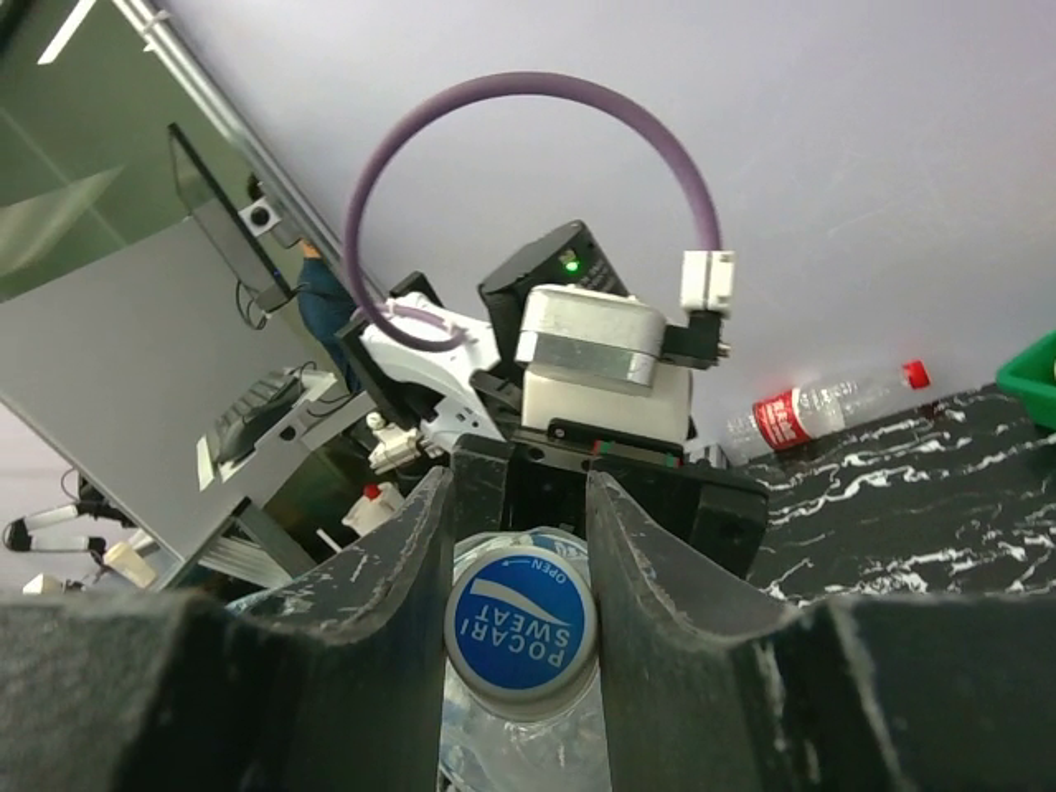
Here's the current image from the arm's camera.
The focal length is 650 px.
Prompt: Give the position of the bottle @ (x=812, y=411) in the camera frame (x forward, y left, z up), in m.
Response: (0.751, -0.324, -0.010)

